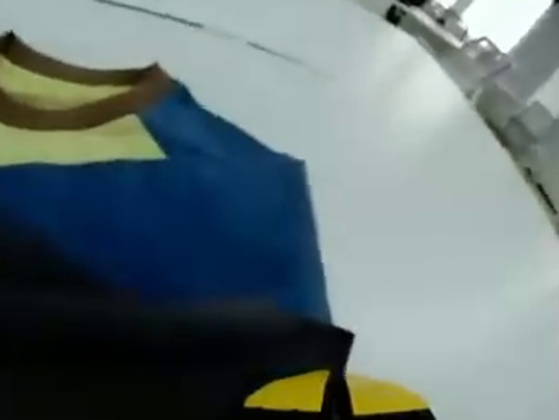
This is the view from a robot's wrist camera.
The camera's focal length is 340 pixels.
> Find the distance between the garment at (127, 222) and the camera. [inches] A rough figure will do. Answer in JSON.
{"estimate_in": 6}
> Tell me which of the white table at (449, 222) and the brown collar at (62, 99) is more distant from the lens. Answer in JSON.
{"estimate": "white table"}
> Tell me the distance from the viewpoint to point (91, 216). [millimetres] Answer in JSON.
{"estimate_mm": 137}
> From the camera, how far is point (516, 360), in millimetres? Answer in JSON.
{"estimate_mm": 201}
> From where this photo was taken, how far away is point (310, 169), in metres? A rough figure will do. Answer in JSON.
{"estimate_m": 0.23}
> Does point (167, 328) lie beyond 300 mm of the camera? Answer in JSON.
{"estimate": false}
